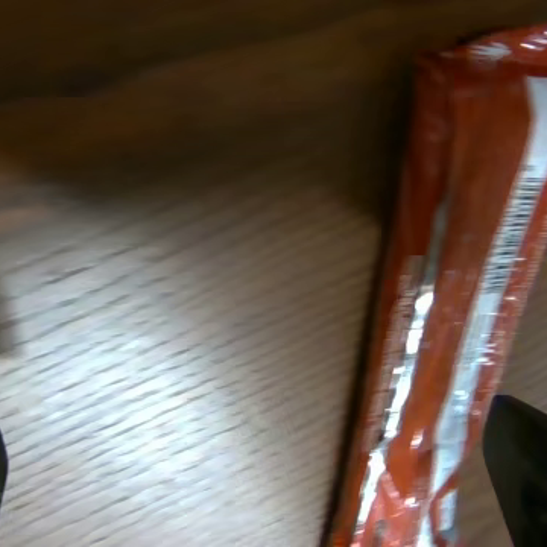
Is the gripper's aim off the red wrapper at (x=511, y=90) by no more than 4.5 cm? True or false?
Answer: false
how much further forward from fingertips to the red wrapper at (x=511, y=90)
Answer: In the pointing direction, the distance still to close between the jaws and the red wrapper at (x=511, y=90) is 42 mm.
